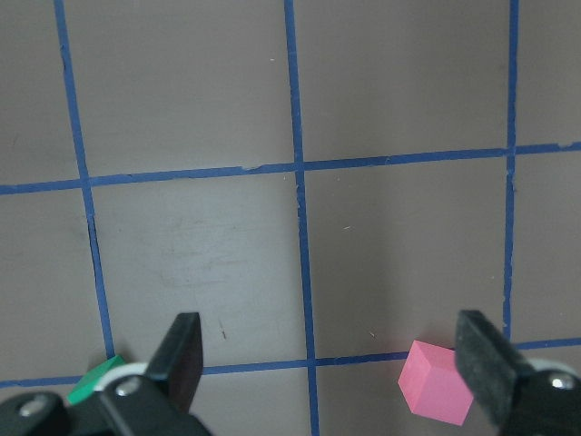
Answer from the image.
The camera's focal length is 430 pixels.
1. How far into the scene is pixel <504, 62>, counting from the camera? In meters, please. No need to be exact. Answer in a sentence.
Pixel <504, 62> sits 0.46 m from the camera.
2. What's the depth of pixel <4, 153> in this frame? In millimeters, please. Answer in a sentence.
Pixel <4, 153> appears at a camera distance of 458 mm.
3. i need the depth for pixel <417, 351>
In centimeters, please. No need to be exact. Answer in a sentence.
Pixel <417, 351> is at a depth of 49 cm.
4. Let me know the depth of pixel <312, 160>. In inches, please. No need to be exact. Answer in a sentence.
From the viewpoint of this photo, pixel <312, 160> is 18 in away.
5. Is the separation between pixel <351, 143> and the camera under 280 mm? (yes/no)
no
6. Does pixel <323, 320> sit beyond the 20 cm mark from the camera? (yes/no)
yes
